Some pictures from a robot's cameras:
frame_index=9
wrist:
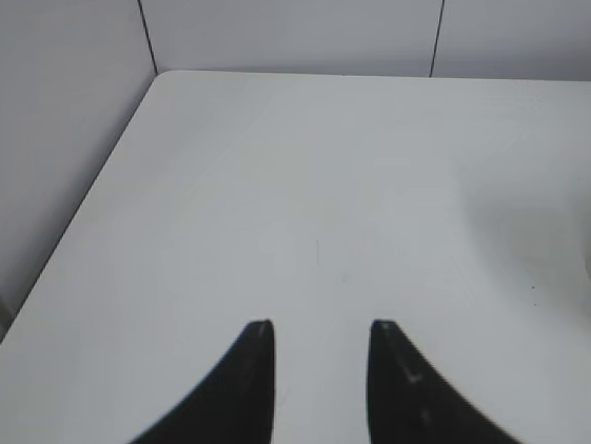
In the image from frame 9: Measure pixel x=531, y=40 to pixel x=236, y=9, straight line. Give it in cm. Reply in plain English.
Approximately 36.0 centimetres.
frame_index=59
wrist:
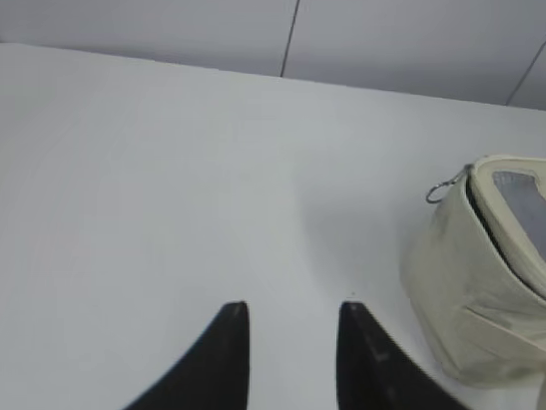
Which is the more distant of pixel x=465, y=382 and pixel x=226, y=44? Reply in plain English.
Probably pixel x=226, y=44.
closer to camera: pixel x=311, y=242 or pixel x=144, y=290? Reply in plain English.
Looks like pixel x=144, y=290.
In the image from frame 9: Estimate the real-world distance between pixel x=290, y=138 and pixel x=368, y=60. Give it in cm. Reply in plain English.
Around 17.0 centimetres.
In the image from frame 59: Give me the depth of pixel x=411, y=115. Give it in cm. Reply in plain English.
Roughly 64.4 centimetres.
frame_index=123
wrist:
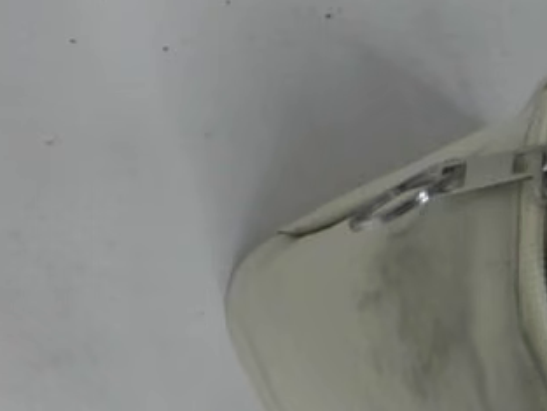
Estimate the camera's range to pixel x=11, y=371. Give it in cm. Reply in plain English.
That's 24.3 centimetres.
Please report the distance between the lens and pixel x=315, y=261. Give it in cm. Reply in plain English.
Maybe 22.9 centimetres.
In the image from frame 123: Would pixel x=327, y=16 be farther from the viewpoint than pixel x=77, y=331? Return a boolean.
true
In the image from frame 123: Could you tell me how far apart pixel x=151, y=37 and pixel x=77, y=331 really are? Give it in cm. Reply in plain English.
About 10.2 centimetres, straight-line.
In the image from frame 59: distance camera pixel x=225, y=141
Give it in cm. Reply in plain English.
54.3 centimetres.
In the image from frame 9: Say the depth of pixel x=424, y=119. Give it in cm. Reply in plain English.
Around 59.7 centimetres.
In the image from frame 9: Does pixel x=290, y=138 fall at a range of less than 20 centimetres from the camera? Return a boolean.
false
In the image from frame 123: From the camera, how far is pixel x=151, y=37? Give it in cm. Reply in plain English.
It's 29.4 centimetres away.
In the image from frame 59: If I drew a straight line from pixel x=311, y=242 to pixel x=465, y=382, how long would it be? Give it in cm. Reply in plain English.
Approximately 17.7 centimetres.
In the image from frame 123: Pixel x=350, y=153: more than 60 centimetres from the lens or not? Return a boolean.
false
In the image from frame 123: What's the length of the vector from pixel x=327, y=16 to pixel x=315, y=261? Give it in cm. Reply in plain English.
About 13.8 centimetres apart.
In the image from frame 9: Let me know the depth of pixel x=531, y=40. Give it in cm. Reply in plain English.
Roughly 62.7 centimetres.
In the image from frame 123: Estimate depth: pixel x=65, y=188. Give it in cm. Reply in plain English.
Somewhere near 26.5 centimetres.
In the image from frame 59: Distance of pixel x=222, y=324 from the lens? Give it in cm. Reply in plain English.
Looks like 10.3 centimetres.
